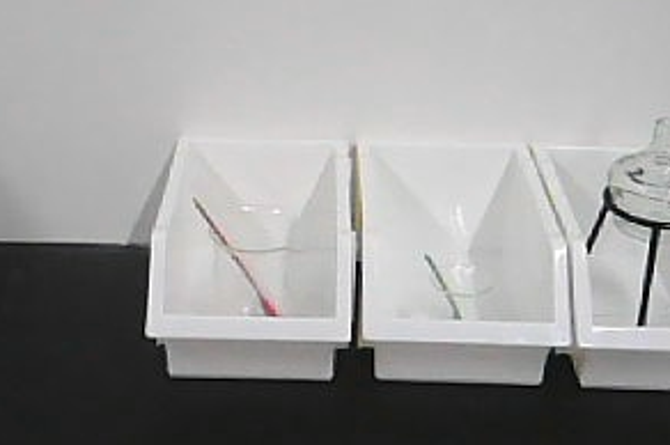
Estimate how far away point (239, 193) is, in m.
1.038
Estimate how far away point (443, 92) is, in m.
1.001
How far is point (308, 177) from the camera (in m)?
1.026
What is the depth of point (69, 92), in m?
1.016
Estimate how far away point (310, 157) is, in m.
1.020
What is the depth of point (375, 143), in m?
1.019
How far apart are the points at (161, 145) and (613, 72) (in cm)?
41.0
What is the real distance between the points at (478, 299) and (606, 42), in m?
0.250
